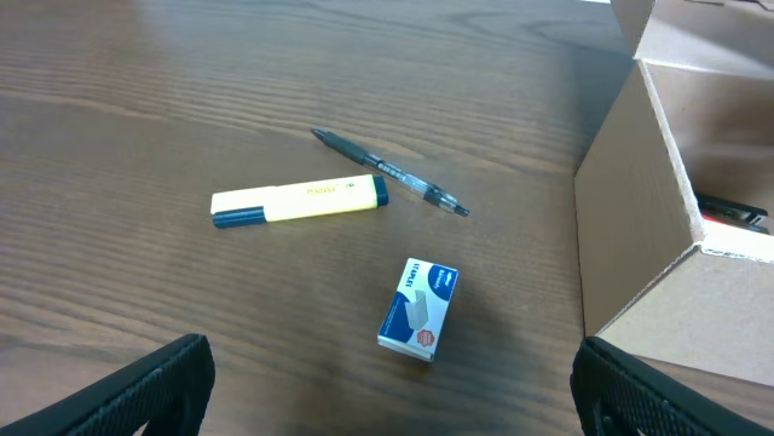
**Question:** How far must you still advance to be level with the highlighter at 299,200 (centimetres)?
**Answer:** roughly 17.0 centimetres

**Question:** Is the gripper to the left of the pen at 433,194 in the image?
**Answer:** yes

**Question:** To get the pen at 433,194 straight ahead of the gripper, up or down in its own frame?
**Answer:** down

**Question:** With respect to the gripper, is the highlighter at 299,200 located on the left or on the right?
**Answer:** left

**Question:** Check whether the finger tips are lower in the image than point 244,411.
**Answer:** no

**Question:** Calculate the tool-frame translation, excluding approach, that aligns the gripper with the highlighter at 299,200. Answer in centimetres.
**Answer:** 6.0 centimetres left, 3.2 centimetres down

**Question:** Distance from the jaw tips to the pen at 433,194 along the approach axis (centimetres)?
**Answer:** roughly 18.7 centimetres

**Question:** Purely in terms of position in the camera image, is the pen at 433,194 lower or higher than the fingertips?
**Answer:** higher

